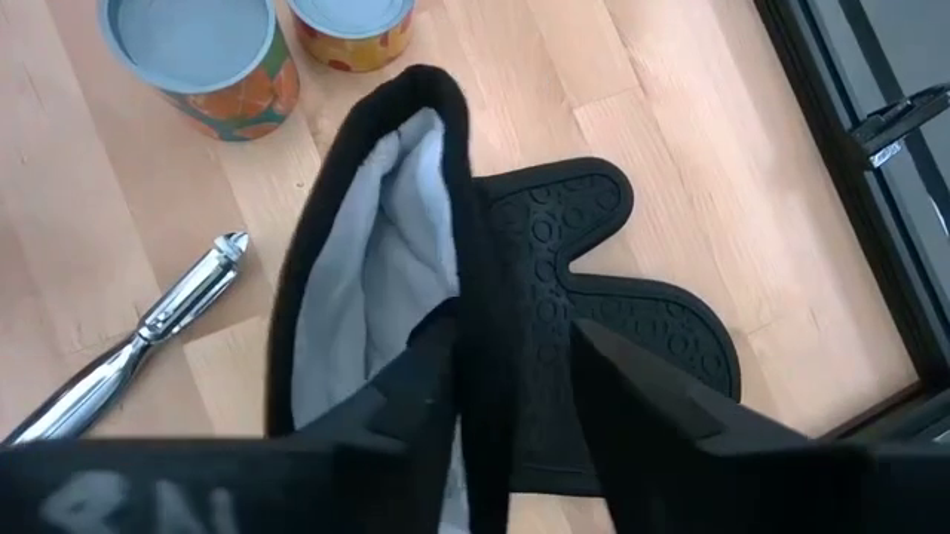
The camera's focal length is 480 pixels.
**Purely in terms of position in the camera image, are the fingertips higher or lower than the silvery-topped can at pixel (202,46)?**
Lower.

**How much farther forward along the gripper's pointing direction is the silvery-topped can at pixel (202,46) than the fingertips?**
116 millimeters.

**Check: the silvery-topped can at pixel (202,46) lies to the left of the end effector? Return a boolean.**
True

